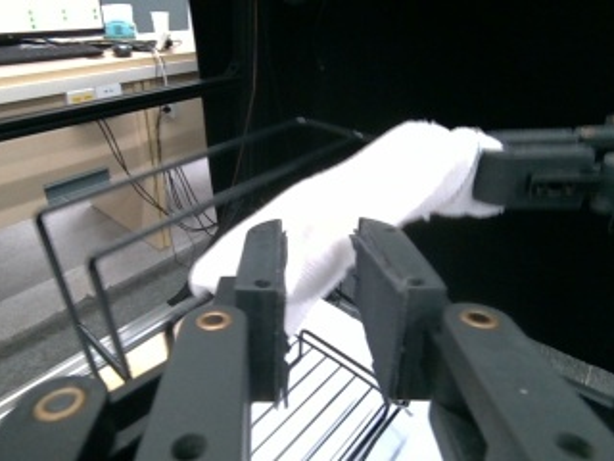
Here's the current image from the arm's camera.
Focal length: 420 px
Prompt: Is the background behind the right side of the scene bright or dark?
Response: Very dark, almost black

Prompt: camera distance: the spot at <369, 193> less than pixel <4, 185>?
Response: Yes.

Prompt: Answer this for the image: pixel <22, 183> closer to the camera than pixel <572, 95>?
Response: No.

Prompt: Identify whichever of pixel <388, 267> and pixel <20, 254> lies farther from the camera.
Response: Pixel <20, 254>.

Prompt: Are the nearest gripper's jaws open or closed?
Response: Partly open

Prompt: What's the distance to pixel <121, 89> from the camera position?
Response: 127.3 centimeters.

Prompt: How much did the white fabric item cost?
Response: The photo doesn't show a price, so I can't tell what it cost.

